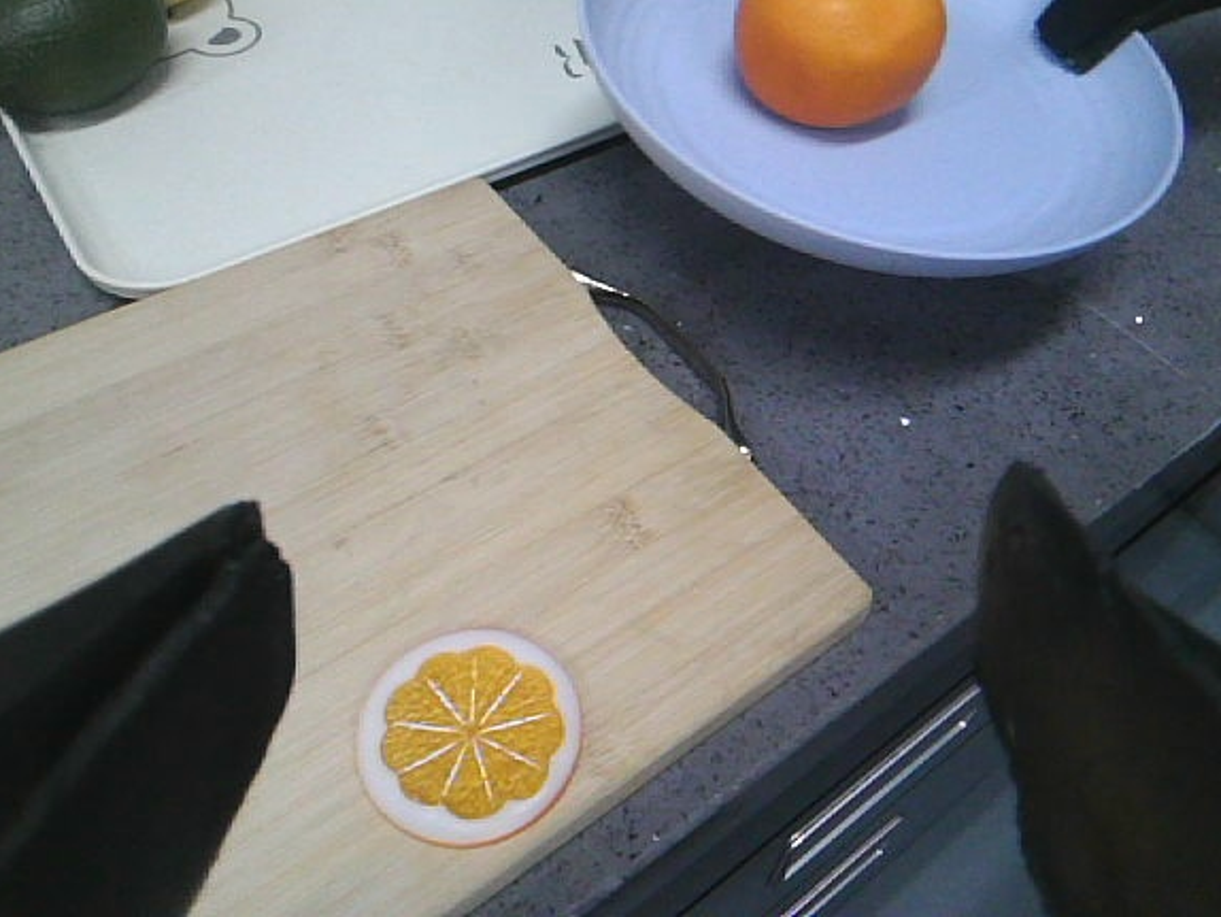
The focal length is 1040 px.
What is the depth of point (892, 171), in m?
0.40
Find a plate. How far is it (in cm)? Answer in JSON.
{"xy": [1015, 162], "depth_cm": 40.1}
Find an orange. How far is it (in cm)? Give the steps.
Location: (841, 18)
Opposite edges: (737, 23), (945, 23)
Apparent size = 945 - 737 = 208 px
Physical size ~ 7.6 cm
Distance from the camera = focal length * physical size / apparent size = 1040 * 7.6 / 208 = 38.0 cm
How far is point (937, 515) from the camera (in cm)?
35.2
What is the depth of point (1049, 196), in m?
0.39
